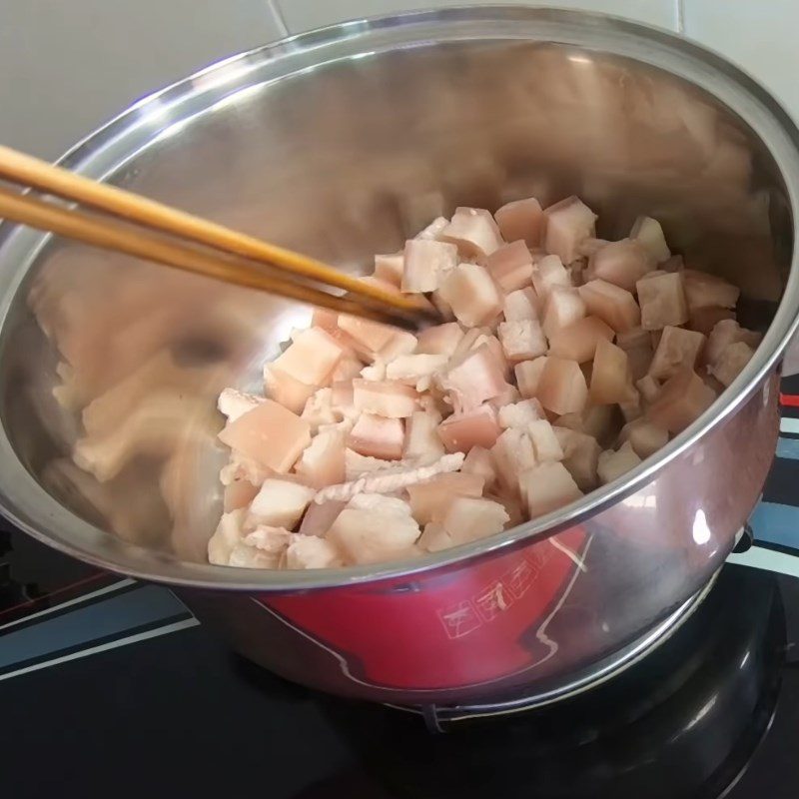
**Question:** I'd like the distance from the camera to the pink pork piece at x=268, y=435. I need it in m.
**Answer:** 0.450m

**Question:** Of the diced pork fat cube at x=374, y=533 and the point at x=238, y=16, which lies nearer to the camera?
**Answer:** the diced pork fat cube at x=374, y=533

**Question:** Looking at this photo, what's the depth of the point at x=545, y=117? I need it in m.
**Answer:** 0.447m

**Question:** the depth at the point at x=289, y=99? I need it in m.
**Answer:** 0.448m

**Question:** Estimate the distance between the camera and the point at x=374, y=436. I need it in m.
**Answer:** 0.451m

